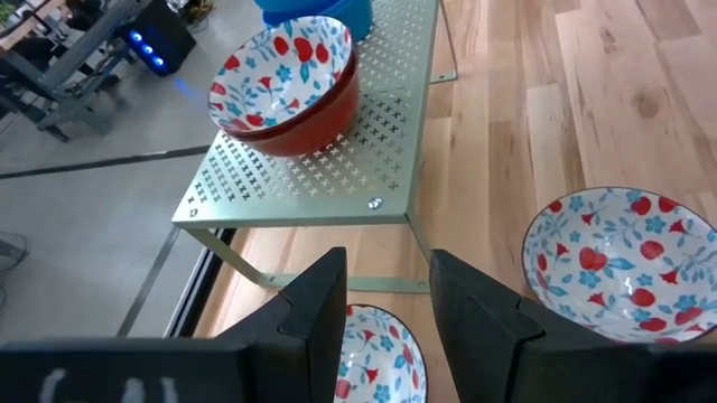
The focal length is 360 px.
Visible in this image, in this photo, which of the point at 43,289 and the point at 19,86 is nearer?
the point at 43,289

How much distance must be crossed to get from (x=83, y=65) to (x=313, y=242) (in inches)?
147.71

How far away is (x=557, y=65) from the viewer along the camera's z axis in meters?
0.445

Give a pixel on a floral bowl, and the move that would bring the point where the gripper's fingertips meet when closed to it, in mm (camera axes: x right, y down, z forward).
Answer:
(375, 358), offset (3, 111, 195)

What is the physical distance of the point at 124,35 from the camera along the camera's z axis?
3023mm

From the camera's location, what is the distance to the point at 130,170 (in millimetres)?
2481

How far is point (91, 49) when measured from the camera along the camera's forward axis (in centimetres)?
288.6

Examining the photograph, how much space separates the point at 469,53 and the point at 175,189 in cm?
204.6

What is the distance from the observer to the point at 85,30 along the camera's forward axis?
115.37 inches

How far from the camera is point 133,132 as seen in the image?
9.223 ft

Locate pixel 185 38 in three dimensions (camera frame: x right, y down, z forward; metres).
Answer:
(-1.626, -1.540, 3.335)

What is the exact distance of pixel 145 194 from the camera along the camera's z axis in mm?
2222

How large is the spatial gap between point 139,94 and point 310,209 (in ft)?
12.074

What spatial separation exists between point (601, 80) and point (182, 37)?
12.271 ft

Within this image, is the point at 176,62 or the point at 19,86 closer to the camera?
the point at 19,86

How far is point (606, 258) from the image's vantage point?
11.02 inches

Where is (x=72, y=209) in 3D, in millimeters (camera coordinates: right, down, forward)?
(-1970, 37, 2449)

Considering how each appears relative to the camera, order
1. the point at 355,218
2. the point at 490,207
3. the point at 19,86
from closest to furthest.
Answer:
1. the point at 355,218
2. the point at 490,207
3. the point at 19,86
